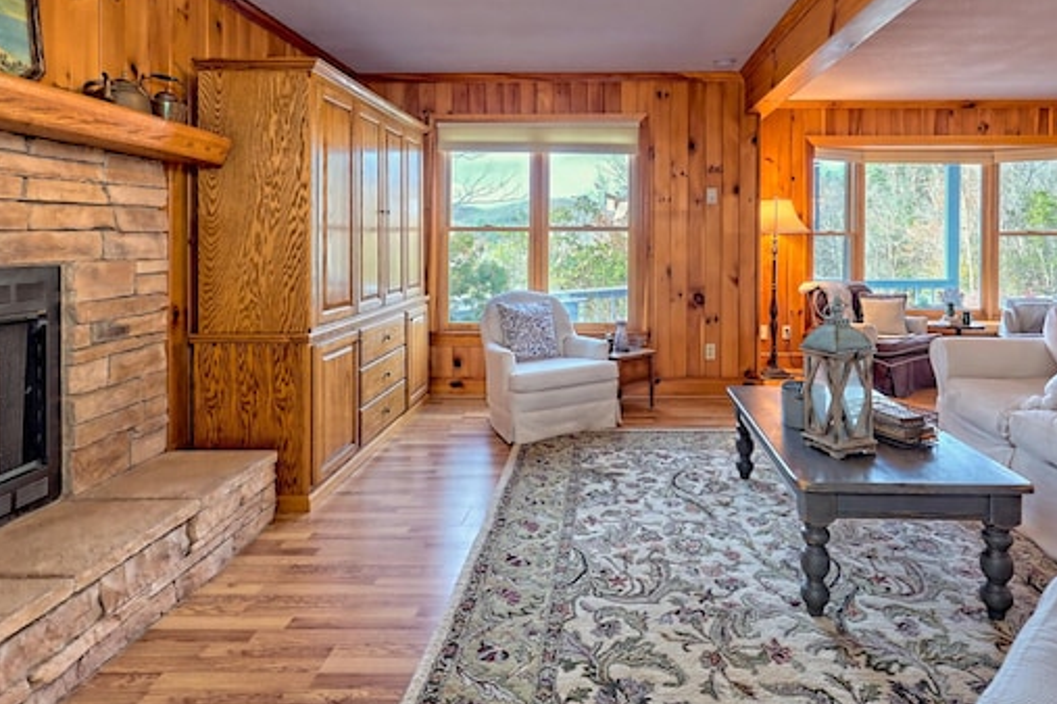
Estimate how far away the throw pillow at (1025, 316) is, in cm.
543.8
